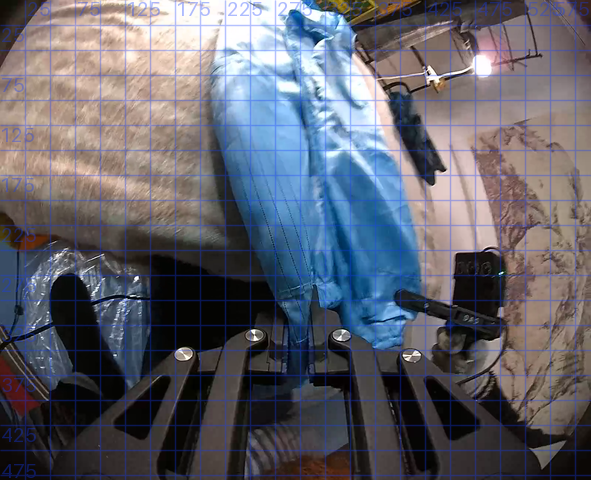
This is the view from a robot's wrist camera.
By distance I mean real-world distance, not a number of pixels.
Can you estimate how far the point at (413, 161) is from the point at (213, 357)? 761mm.
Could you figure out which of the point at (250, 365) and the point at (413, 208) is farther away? The point at (413, 208).
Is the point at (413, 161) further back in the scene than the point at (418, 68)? No.
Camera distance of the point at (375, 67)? 1290mm.
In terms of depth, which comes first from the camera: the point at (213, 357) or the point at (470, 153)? The point at (213, 357).
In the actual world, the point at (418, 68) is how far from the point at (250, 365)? 1923mm.
